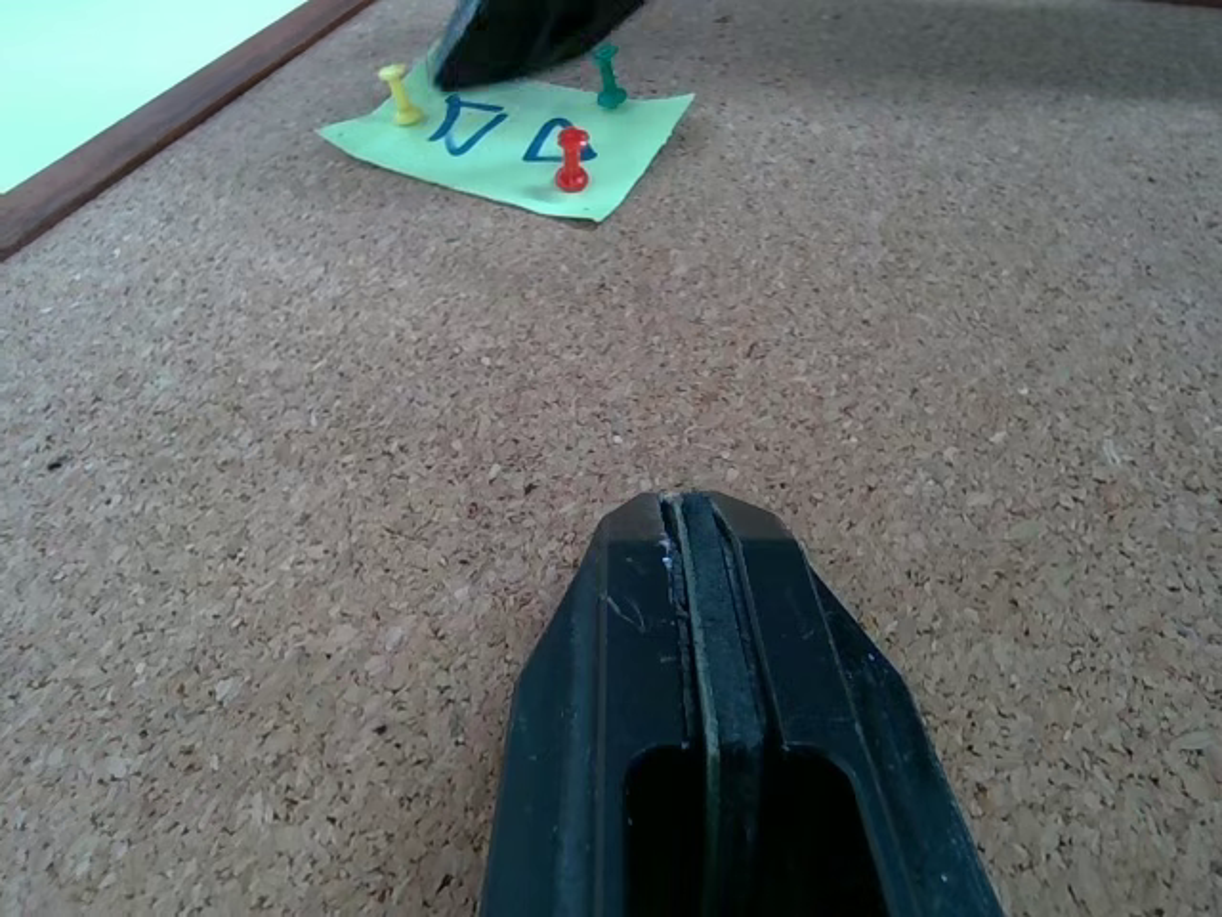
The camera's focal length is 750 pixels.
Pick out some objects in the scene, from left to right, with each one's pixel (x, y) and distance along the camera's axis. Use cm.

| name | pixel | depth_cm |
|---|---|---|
| yellow push pin | [407, 113] | 19.1 |
| green paper note | [497, 144] | 18.4 |
| red push pin | [571, 176] | 17.0 |
| green push pin | [611, 96] | 19.0 |

